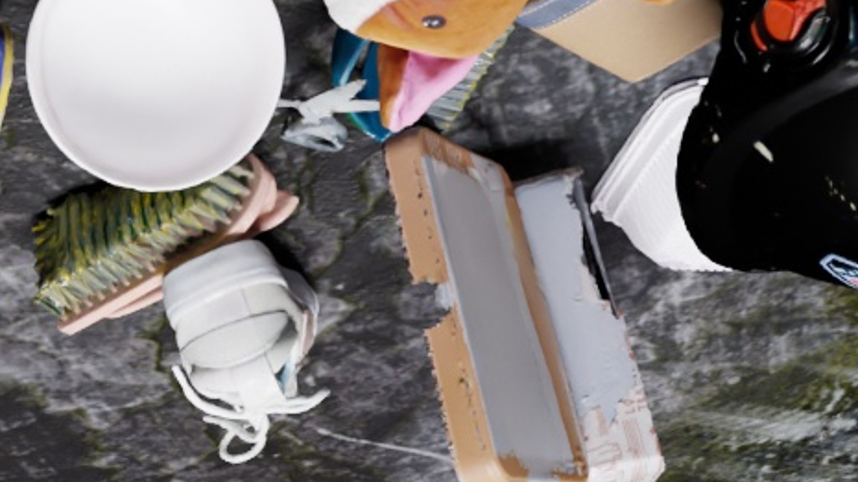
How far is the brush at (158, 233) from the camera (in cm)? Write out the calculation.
Edge pixels: (37, 293), (298, 198)
Actual size across the view ~ 15.0 cm
Apparent size = sqrt((298 - 37)**2 + (293 - 198)**2) = 278 px
Focal length ~ 1690 px
Depth = focal length * actual size / apparent size = 1690 * 15.0 / 278 = 91.2 cm
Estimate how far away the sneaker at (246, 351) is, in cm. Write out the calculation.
Edge pixels: (246, 239), (246, 461)
Actual size across the view ~ 12.7 cm
Apparent size = 461 - 239 = 222 px
Depth = focal length * actual size / apparent size = 1690 * 12.7 / 222 = 96.7 cm
